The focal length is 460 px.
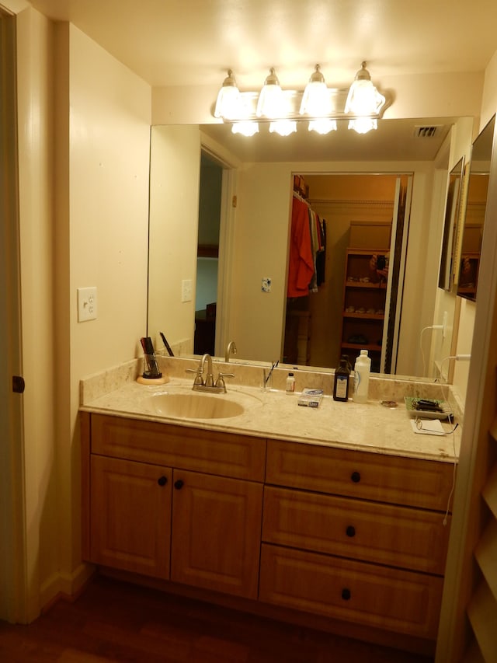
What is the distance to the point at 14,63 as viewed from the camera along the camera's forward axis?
144 cm

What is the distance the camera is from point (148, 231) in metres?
2.21

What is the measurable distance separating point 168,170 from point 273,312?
853mm

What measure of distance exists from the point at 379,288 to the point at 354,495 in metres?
0.92

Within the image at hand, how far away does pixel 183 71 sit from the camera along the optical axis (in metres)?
1.92

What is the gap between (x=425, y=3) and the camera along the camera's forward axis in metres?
1.35

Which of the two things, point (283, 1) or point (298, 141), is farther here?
point (298, 141)

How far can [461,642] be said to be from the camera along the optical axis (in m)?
1.10

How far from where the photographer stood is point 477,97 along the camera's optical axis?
5.84 feet

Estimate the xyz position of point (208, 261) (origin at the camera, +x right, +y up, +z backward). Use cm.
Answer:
(-20, 35, -226)

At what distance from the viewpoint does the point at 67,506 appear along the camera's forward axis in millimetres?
1799

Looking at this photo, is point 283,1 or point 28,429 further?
point 28,429

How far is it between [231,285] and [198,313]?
22 cm

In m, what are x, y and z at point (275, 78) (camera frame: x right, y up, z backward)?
(0.11, 1.02, -1.84)

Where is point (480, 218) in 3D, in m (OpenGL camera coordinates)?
(0.80, 0.39, -1.57)

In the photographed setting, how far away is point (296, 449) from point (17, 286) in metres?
1.10

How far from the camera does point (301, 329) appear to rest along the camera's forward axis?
7.04ft

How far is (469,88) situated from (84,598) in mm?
2534

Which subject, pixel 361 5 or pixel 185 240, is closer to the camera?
pixel 361 5

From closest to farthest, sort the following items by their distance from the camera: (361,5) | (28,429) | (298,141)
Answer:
1. (361,5)
2. (28,429)
3. (298,141)

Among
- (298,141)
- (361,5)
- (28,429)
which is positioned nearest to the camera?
(361,5)

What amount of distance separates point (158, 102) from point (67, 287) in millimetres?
1030

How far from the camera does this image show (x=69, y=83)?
1.59 m
